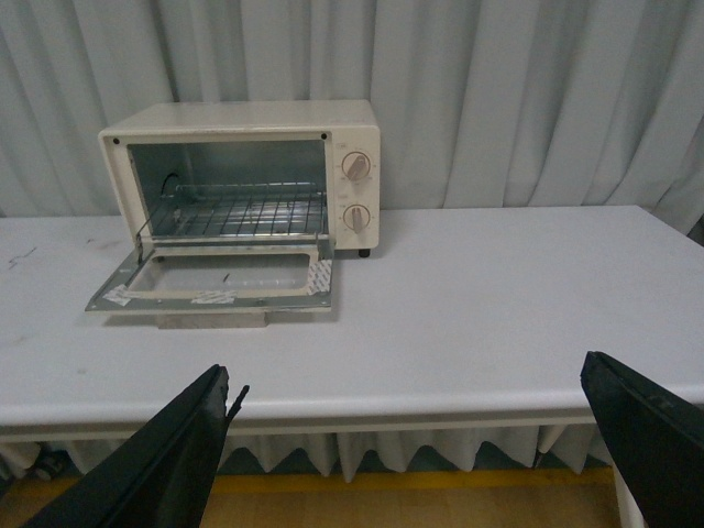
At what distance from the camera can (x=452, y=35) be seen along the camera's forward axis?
0.67m

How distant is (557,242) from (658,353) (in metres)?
0.29

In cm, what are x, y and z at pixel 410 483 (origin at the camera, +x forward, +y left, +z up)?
(104.3, -13.9, -51.3)

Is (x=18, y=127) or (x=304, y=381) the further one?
(x=18, y=127)

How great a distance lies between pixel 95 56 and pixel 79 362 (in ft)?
1.54

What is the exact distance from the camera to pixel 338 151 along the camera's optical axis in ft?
1.89

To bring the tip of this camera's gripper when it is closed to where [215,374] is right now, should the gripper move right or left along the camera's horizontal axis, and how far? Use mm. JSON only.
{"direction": "left", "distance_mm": 37}

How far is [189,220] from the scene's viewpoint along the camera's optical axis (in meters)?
0.69

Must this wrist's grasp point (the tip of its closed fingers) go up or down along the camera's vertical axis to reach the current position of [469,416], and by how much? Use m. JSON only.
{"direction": "down", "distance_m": 0.127}

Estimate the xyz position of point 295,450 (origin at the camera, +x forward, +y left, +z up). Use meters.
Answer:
(1.045, 0.137, -0.434)

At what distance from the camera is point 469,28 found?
2.189 ft

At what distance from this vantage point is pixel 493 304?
578 mm

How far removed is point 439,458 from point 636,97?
0.89 m

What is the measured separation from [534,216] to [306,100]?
0.47 metres

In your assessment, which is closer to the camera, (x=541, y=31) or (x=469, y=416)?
(x=469, y=416)

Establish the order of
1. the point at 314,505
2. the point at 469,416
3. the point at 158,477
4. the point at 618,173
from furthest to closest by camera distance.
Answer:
the point at 314,505 → the point at 618,173 → the point at 469,416 → the point at 158,477

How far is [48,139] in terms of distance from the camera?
732 mm

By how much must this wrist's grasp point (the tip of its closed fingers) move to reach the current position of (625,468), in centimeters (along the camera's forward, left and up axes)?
(-1.3, -4.7, -1.7)

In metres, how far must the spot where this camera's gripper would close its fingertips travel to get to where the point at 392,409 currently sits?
0.36

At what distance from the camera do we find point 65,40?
66.0 centimetres

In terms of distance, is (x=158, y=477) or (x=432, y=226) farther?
(x=432, y=226)

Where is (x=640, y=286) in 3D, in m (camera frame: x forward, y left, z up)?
(0.613, -0.407, -0.024)

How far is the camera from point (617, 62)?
26.66 inches

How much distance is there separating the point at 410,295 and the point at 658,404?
1.705ft

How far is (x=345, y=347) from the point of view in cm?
50.5

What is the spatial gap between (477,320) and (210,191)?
0.50 m

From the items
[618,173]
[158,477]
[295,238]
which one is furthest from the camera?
[618,173]
